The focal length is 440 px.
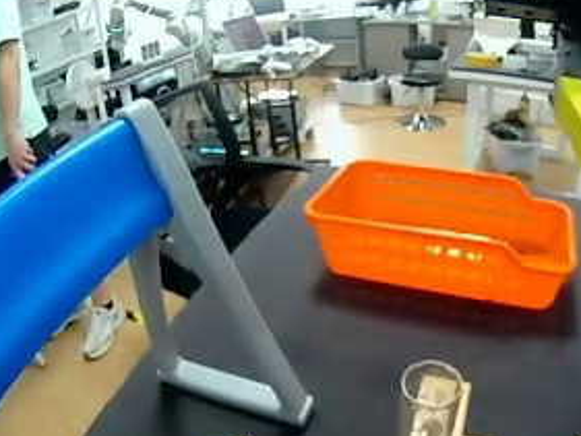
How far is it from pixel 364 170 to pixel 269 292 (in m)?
0.20

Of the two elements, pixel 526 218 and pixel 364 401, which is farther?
pixel 526 218

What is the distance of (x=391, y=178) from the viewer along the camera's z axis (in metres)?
0.56

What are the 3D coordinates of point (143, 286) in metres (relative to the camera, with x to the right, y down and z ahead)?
(-0.121, 0.050, 0.340)

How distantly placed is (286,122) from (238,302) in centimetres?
263.5

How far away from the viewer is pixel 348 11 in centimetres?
498.1

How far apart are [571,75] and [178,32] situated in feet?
9.05

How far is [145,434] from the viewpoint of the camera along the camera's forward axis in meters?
0.36

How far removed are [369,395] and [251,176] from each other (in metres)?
1.14

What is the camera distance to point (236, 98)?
3.04 meters

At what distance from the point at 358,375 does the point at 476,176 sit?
0.29 metres

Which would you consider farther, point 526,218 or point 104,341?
point 104,341

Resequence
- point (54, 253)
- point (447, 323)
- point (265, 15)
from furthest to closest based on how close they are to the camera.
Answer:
point (265, 15), point (447, 323), point (54, 253)

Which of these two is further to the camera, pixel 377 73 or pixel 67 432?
pixel 377 73

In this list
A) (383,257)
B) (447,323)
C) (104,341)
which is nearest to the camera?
(447,323)

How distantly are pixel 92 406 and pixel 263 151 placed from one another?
1.84 metres

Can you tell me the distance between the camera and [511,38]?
172.3cm

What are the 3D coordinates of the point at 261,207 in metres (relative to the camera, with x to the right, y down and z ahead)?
(-0.098, -0.036, 1.480)

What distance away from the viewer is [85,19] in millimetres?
4131

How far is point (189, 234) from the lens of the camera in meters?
0.28

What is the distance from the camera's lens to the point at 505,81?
56.64 inches

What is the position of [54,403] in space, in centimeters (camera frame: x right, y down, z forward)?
(-96.0, 64.1, 141.7)

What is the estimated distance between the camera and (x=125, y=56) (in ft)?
15.20
